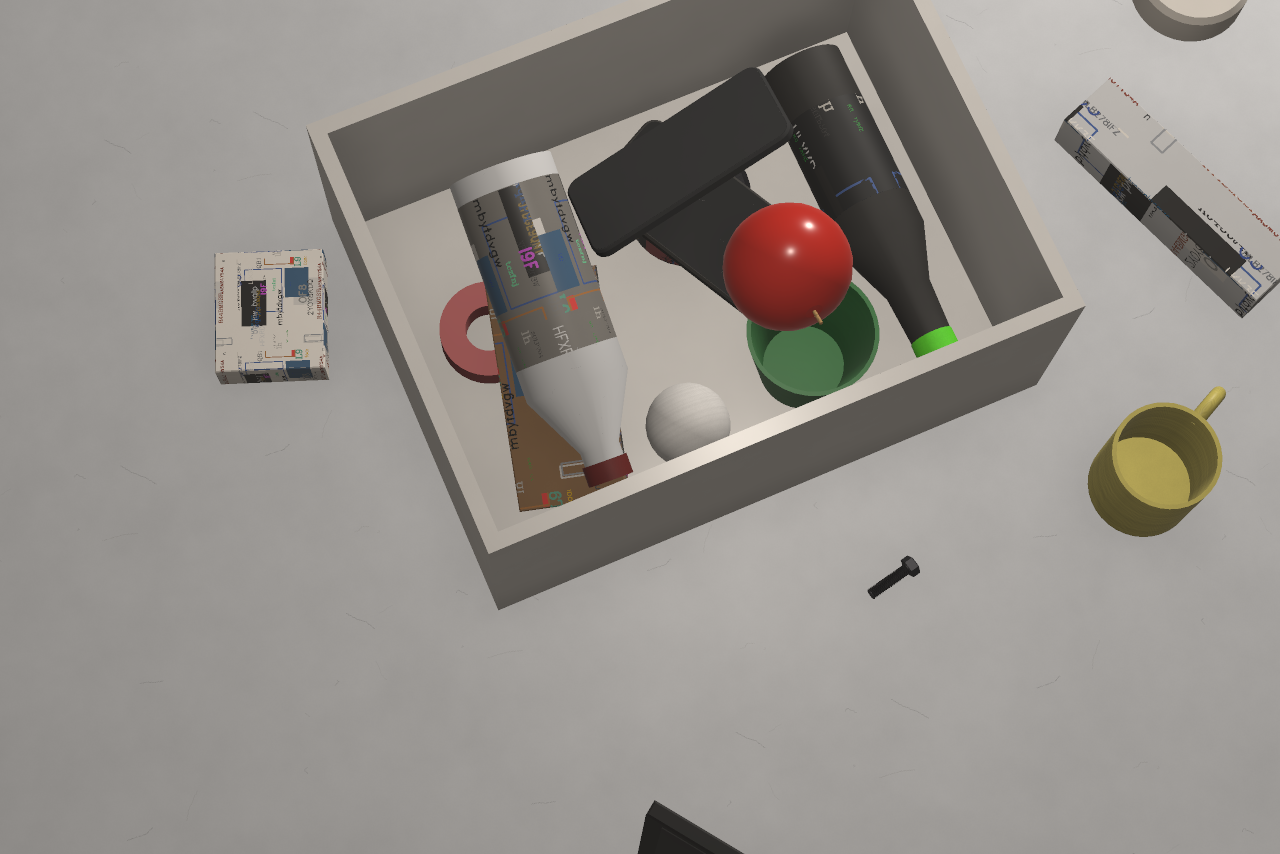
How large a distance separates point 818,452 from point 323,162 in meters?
0.367

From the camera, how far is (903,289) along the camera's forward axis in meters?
1.628

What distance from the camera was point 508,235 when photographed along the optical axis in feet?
4.926

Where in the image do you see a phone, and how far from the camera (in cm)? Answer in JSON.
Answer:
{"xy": [679, 161], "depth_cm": 155.8}

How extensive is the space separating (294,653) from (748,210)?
1.376 ft

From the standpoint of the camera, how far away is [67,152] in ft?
5.550

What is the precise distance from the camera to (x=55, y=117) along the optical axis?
169.9 centimetres

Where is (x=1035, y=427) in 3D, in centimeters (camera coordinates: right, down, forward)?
(27.0, 0.0, 165.3)

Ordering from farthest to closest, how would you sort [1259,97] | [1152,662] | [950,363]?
[1259,97], [1152,662], [950,363]

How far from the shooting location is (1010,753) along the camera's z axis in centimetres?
159.2

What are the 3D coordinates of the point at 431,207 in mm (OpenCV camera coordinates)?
(-145, -153, 1684)

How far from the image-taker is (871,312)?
1.590 metres

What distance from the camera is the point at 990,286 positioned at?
64.43 inches

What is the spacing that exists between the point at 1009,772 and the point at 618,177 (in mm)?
467

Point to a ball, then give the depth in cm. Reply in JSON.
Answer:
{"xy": [686, 420], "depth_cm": 158.7}

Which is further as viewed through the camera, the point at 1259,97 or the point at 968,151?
the point at 1259,97

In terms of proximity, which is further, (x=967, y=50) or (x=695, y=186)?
(x=967, y=50)

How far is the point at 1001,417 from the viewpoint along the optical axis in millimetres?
1654

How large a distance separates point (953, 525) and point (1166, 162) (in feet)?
0.961
